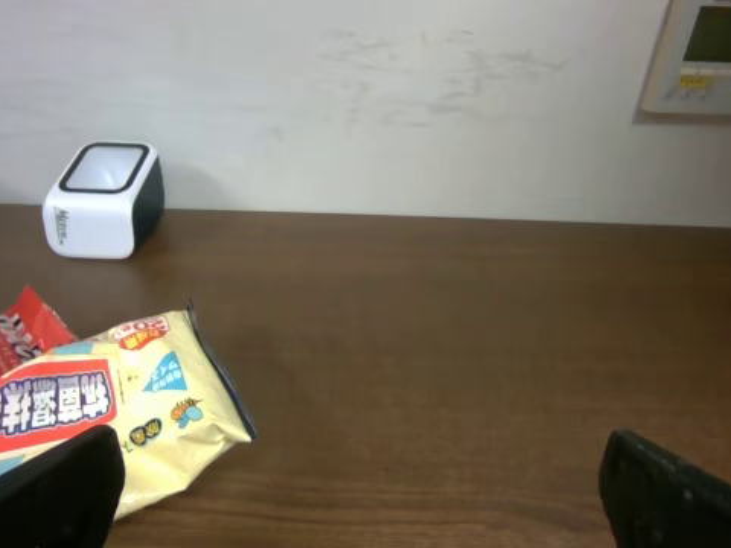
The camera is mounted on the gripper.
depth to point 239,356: 37.7 cm
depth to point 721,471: 30.3 cm
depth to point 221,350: 38.1 cm
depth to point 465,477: 29.0 cm
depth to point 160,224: 57.8 cm
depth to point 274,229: 58.0 cm
